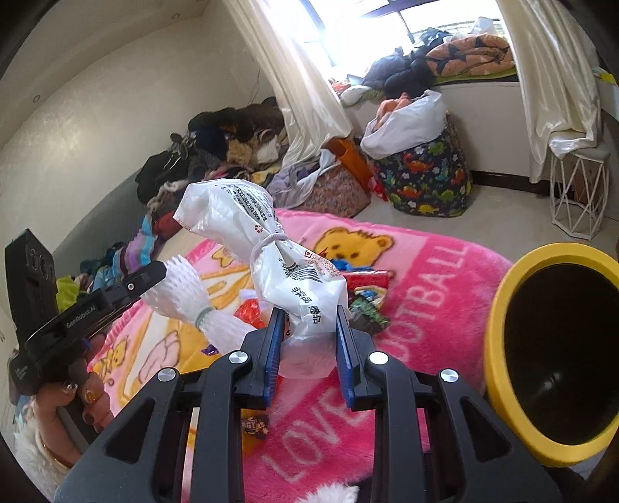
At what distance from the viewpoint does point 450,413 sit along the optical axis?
4.7 centimetres

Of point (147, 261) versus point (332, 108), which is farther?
point (332, 108)

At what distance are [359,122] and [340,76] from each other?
60.5cm

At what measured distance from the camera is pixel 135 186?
1.66 meters

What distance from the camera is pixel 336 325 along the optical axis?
0.345 ft

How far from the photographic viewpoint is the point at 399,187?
3.752ft

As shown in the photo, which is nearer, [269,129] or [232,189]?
[232,189]

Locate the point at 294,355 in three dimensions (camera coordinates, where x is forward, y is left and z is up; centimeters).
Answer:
(10.6, 0.6, -4.8)

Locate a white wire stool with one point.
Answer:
[576,193]

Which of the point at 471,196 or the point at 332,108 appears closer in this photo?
the point at 471,196

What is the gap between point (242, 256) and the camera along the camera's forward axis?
0.15 meters

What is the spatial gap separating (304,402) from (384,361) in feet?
0.67

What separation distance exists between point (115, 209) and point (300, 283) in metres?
2.32

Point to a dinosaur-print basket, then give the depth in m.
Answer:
[430,178], 0.981 m

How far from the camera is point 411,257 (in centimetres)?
33.3

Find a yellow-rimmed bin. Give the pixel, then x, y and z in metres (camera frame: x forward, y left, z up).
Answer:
(499, 332), at (0.165, -0.186, -0.076)

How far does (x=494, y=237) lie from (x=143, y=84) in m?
3.14

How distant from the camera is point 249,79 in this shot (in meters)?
1.77

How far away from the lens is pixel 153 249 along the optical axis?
1.16 m

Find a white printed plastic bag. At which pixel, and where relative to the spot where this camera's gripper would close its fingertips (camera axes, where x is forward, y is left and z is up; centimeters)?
(240, 216), offset (1.9, 4.5, 6.1)

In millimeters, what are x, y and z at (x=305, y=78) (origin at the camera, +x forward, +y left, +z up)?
(1395, 22, 1284)
